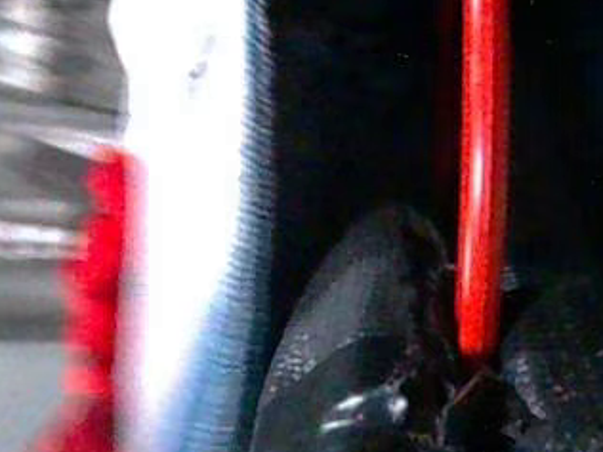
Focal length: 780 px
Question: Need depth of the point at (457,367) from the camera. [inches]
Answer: Around 2.6 in

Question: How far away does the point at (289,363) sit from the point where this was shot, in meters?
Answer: Around 0.070 m

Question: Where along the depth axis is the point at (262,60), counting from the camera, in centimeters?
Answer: Around 8.9 cm

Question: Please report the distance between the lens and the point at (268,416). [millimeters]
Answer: Around 68 mm

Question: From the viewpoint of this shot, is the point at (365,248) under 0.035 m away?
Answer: No

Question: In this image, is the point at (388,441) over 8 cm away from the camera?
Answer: No

